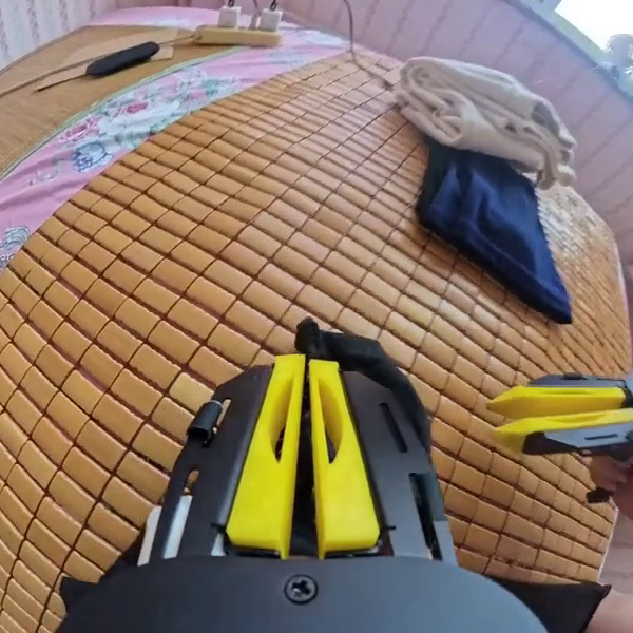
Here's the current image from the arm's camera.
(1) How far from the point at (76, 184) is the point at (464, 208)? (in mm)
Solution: 454 millimeters
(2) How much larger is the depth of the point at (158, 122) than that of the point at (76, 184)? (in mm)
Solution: 69 millimeters
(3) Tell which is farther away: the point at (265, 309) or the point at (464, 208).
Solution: the point at (464, 208)
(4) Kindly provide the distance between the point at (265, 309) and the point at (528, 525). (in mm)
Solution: 354 millimeters
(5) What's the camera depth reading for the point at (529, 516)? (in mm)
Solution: 222 millimeters
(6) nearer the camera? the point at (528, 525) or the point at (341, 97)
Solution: the point at (528, 525)
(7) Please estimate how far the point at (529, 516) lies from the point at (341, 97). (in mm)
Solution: 667 millimeters
